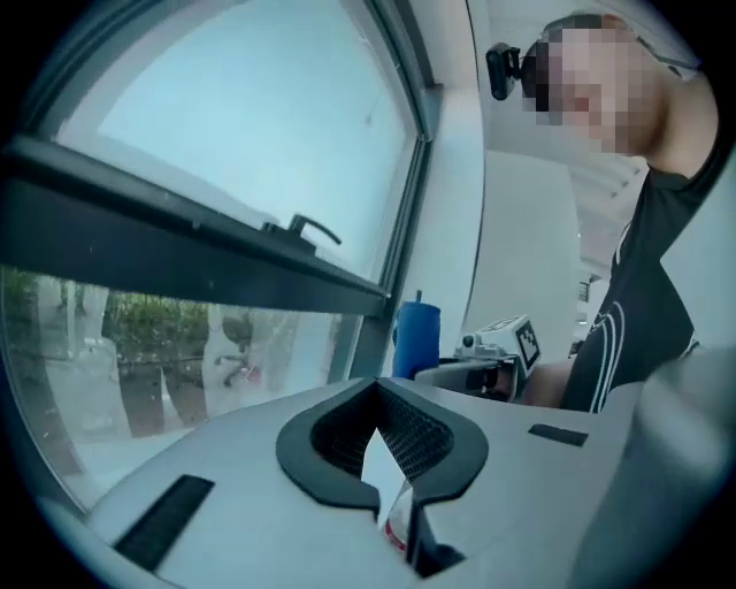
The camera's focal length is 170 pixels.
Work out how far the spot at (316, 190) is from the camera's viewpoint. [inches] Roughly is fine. 14
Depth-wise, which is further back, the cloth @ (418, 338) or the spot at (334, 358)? spot at (334, 358)
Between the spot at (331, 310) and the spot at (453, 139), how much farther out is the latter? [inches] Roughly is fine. 11
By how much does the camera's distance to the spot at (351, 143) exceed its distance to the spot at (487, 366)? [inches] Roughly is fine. 9
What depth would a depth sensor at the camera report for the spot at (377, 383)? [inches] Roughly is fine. 4
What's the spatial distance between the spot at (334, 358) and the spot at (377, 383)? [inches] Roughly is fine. 24
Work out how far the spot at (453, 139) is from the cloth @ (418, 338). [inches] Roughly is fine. 44
